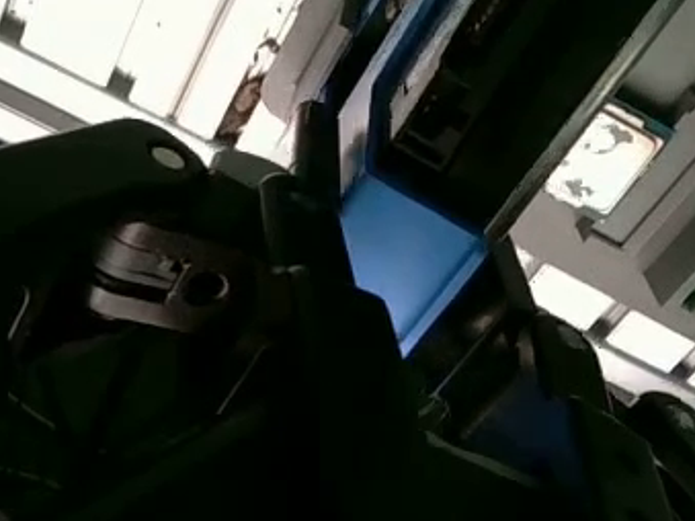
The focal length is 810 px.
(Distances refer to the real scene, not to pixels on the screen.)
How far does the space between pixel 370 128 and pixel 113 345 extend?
59 millimetres

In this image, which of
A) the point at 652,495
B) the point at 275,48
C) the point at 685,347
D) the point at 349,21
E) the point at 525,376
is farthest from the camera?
the point at 685,347

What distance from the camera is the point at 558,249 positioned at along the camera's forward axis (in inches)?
11.21

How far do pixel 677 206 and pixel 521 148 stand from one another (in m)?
0.166

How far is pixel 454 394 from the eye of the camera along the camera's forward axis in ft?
0.422

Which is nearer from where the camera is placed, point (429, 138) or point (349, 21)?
point (429, 138)

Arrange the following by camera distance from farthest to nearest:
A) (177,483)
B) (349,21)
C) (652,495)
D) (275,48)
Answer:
1. (275,48)
2. (349,21)
3. (652,495)
4. (177,483)

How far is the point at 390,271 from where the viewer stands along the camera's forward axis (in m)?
0.131

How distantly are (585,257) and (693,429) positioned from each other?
169 mm

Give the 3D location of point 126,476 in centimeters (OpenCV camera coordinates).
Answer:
(-1.9, 1.9, 7.1)

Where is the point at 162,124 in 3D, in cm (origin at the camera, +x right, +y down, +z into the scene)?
(-6.3, -4.7, 27.5)

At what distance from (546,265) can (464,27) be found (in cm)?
18.4

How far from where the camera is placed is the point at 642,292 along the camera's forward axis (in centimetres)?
29.3

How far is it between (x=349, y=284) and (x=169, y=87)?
18.6cm

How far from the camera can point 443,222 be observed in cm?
12.8

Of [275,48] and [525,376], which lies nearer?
[525,376]

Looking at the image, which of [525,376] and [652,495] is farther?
[525,376]

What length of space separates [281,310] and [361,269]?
39mm

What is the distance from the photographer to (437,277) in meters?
0.131

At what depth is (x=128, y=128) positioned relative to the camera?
0.110 metres

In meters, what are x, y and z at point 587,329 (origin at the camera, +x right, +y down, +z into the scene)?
(0.092, 0.026, 0.315)

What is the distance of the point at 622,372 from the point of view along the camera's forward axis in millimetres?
322

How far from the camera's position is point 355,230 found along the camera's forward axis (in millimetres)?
129
